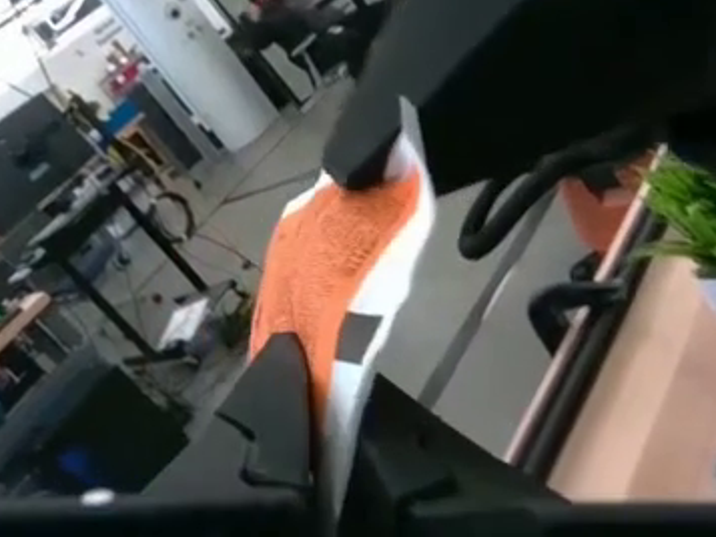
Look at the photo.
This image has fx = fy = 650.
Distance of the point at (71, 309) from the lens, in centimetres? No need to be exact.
Close to 346 centimetres.
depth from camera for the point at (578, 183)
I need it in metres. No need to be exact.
1.67 metres from the camera.
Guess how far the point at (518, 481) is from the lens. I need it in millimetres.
66 millimetres or so.
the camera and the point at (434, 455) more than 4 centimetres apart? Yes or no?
yes
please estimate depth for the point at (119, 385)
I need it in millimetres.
2445 millimetres or so.
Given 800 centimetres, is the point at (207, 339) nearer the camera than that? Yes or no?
yes
